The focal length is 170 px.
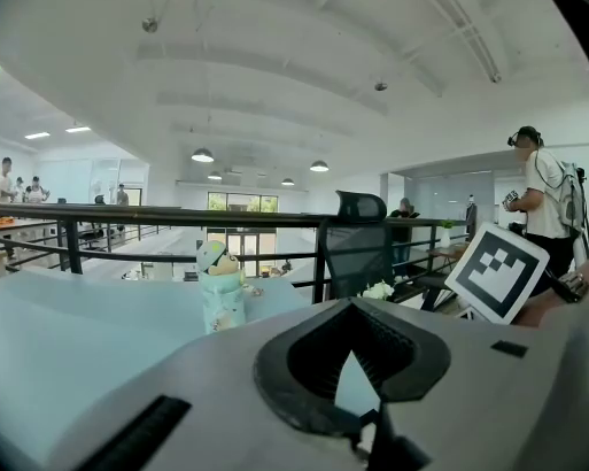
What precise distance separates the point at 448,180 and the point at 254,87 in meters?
5.178

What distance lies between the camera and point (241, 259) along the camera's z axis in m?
0.895

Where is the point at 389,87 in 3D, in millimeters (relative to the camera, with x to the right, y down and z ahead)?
(1955, -3050, 2495)

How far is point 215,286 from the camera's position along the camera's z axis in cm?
26.9

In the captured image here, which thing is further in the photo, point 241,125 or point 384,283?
point 241,125

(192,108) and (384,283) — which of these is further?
(192,108)

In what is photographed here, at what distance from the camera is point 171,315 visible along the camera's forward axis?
0.401 m

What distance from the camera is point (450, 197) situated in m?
3.272

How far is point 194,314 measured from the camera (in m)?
0.429

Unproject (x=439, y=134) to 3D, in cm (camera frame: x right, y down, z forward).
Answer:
(294.8, -199.8, 245.6)

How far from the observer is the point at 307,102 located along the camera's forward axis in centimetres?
336.7

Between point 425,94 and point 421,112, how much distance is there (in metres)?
0.405

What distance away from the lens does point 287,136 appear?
4719 millimetres

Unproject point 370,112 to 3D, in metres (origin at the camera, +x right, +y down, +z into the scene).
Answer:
(1.872, -3.076, 3.409)

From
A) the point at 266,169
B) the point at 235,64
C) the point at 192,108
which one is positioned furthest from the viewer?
the point at 266,169

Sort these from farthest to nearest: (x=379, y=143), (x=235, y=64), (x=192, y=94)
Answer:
(x=379, y=143) → (x=192, y=94) → (x=235, y=64)

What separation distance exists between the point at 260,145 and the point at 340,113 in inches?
110.24

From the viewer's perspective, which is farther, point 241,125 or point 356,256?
point 241,125

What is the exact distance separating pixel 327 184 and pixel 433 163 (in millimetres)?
3566

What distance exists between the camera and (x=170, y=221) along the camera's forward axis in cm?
71.5

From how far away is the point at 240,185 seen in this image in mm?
5993

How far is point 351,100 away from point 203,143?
4547 millimetres

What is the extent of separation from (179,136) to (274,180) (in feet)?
11.772
